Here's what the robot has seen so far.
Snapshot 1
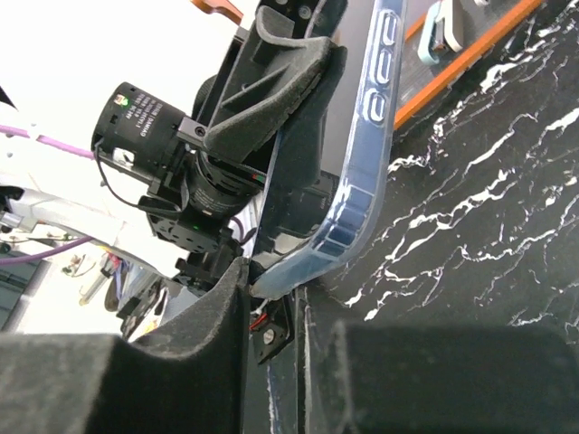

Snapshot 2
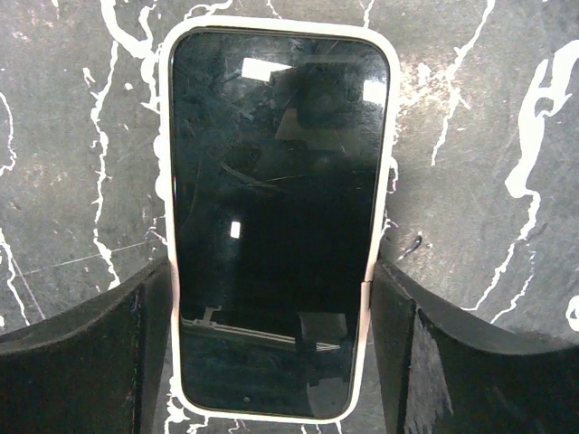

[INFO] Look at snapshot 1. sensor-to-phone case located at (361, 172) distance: 8.9 cm
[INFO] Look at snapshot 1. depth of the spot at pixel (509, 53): 44.0 cm
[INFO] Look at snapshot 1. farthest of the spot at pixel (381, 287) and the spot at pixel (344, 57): the spot at pixel (381, 287)
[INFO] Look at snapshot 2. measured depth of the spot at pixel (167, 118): 12.9 cm
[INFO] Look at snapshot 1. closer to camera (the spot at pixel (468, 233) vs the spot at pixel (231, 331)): the spot at pixel (231, 331)
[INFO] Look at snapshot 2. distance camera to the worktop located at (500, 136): 13.3 cm
